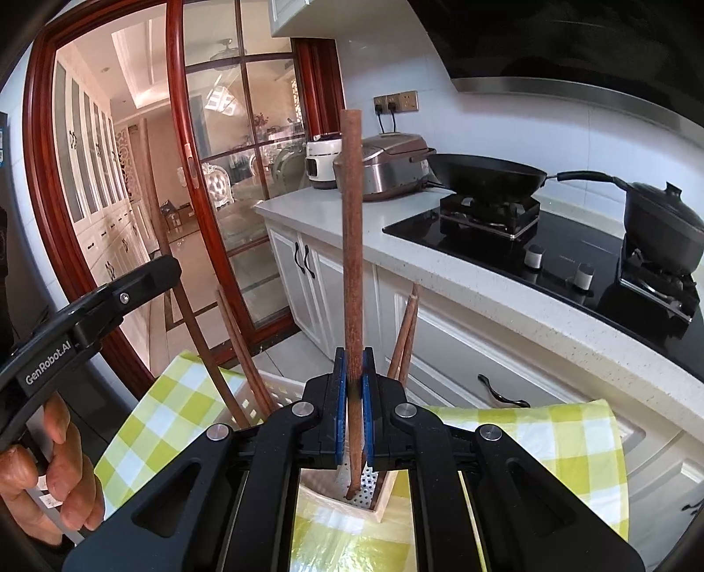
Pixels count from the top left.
> Using depth, how far is the point at (223, 211) from the point at (309, 279) (centimetres)?
62.0
> Using depth, how far is the point at (370, 299) from the point at (132, 235) (centimetres)?
295.6
> Using depth, how far is the point at (368, 283) from the point at (374, 244) (centimetres)?
13.5
> What's the depth of the point at (223, 211) in this frame (centimetres)?
119.4
